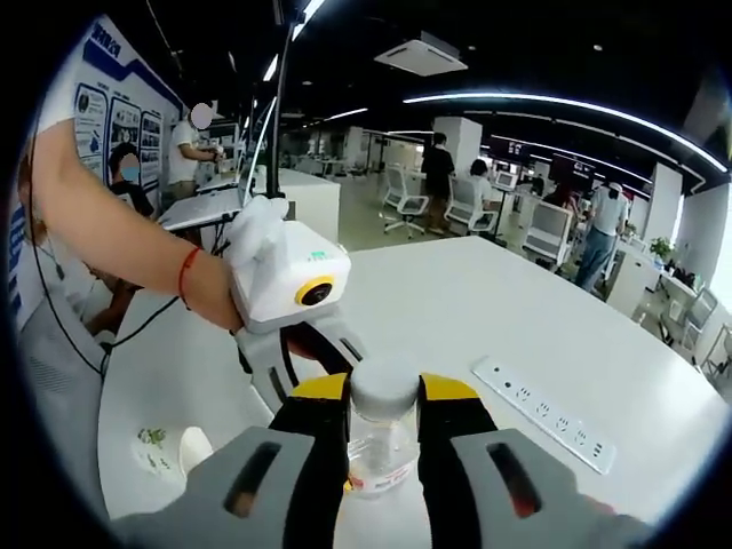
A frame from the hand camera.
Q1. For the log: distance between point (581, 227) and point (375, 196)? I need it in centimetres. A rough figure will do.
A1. approx 390 centimetres

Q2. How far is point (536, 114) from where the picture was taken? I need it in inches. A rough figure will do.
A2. About 142 inches from the camera.

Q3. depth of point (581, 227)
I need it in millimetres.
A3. Roughly 2144 millimetres from the viewpoint.

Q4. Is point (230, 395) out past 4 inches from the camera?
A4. Yes

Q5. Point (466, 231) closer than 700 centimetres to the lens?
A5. Yes

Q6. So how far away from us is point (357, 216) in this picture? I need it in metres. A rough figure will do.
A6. That's 3.80 metres.

